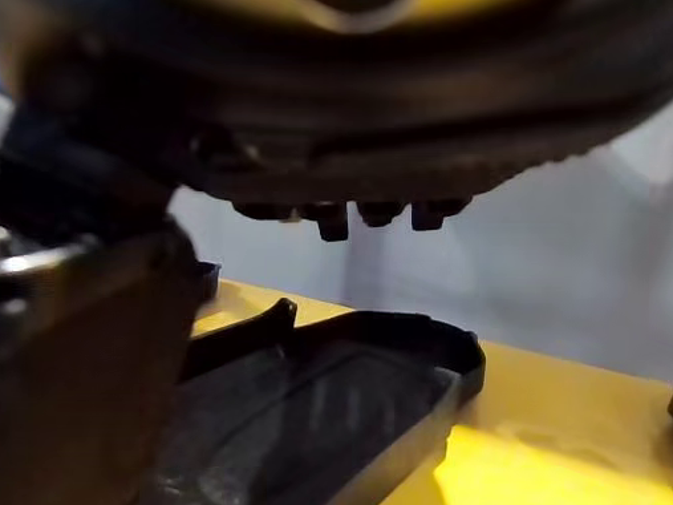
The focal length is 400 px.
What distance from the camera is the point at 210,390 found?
0.220m

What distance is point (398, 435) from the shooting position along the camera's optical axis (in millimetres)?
189

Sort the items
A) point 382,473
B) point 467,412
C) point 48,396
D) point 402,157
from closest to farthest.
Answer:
1. point 48,396
2. point 402,157
3. point 382,473
4. point 467,412

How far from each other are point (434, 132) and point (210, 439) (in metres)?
0.180

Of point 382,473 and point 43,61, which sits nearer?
point 43,61

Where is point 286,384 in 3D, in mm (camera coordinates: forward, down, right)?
(233, 79, -30)

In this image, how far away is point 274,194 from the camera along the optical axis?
7.3cm

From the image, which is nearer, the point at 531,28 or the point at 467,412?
the point at 531,28

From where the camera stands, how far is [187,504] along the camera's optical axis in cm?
14.4

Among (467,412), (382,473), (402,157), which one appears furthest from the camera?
(467,412)

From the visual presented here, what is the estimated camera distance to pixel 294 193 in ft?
0.237

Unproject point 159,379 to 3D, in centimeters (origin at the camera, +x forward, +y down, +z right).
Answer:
(6.0, 2.0, -2.7)

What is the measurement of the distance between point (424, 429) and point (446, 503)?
3.0 cm

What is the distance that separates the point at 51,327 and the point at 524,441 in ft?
0.787

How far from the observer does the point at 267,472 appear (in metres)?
0.166

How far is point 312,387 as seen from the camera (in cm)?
23.1

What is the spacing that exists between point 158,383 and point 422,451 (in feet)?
0.512

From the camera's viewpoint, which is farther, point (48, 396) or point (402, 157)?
point (402, 157)

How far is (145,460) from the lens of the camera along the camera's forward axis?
0.060m

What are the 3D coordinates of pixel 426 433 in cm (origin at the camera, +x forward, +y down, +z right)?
(18.5, 8.5, 4.2)

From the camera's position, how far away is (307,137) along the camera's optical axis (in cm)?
6.1

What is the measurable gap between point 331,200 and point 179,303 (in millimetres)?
32
